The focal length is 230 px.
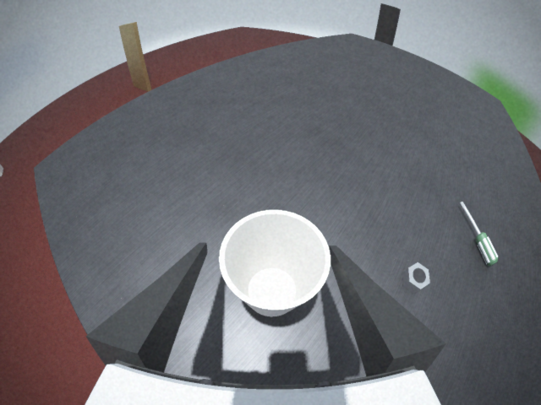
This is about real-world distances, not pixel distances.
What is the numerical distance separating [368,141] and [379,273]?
0.225 meters

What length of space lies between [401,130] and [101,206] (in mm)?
506

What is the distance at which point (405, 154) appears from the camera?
33.0cm

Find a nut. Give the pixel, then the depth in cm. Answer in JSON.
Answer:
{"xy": [421, 277], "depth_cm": 19.7}

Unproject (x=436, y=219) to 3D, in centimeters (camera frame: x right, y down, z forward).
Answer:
(21.6, 2.3, 24.9)

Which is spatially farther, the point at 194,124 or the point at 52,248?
the point at 194,124

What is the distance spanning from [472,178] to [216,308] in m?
0.448

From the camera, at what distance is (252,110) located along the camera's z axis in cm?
39.2

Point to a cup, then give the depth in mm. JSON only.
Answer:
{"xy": [275, 261], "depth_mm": 199}

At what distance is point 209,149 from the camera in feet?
1.051

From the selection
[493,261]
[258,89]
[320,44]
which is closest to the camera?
[493,261]

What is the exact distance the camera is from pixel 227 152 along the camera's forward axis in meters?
0.317

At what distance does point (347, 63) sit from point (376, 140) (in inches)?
17.33

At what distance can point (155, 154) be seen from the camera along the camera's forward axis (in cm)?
31.5

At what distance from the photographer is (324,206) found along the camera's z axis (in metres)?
0.260

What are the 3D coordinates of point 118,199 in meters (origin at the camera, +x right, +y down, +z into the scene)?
(-0.198, -0.004, 0.260)

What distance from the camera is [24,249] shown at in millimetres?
857

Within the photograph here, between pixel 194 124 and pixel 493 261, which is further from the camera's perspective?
pixel 194 124

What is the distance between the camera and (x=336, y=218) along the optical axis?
0.818ft

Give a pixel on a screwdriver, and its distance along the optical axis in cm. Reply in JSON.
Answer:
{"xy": [483, 241], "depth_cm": 21.0}
